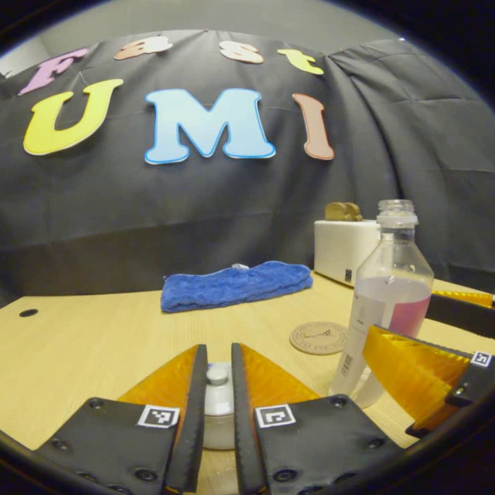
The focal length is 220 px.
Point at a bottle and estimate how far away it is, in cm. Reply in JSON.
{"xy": [392, 276], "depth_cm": 10.9}
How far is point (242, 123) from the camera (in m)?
0.579
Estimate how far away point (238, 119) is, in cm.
57.6
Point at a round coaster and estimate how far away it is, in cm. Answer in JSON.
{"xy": [319, 335], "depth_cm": 26.8}
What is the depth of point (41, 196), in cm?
49.0
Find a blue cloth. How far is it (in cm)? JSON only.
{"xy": [234, 286], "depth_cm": 48.9}
